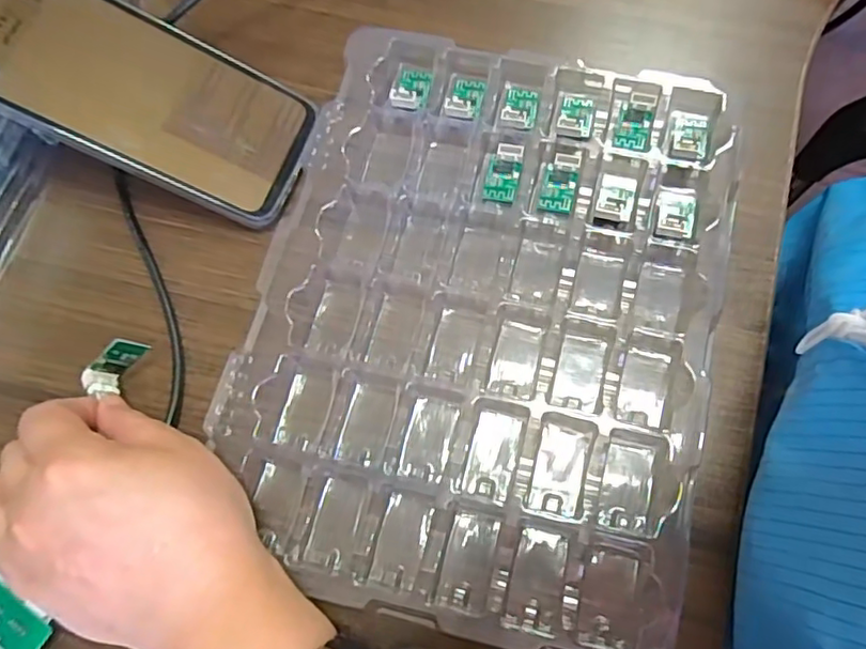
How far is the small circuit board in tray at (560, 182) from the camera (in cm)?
32.0
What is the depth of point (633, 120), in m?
0.327
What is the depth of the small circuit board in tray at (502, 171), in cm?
32.1
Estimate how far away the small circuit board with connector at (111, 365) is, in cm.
28.6
